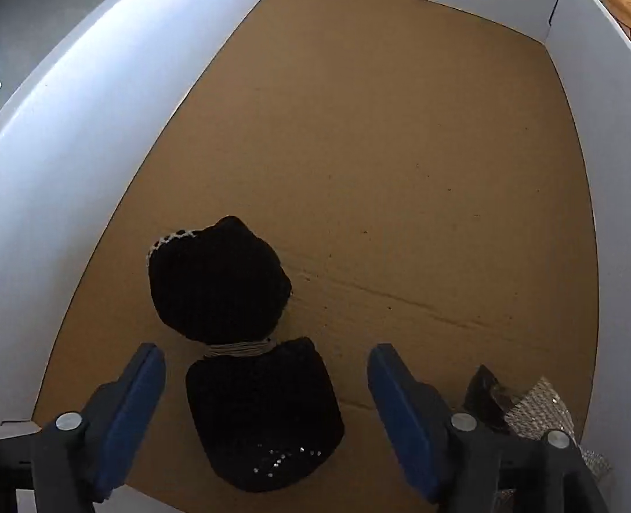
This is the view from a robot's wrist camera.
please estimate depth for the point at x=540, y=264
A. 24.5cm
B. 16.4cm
B

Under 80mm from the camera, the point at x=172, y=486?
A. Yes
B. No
B

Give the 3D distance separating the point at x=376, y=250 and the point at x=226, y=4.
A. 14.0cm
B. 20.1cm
B

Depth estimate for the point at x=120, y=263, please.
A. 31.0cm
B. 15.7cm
B

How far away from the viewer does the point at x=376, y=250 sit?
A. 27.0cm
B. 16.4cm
B

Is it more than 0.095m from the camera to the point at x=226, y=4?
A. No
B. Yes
B

